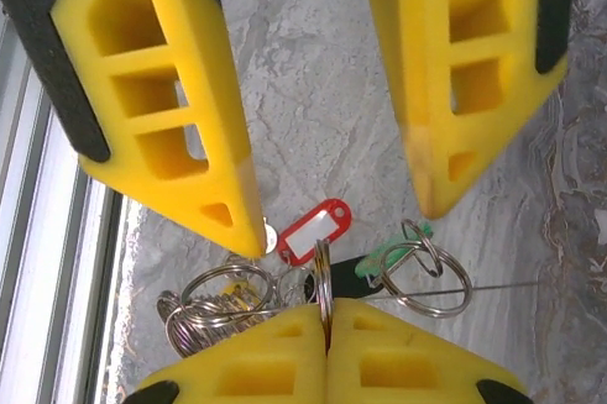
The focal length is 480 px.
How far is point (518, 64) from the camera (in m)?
0.084
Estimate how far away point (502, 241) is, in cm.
28.9
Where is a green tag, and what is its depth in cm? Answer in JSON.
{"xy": [375, 263], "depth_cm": 27.5}
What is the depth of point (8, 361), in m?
0.249
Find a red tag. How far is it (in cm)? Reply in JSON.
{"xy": [314, 223], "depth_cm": 27.6}
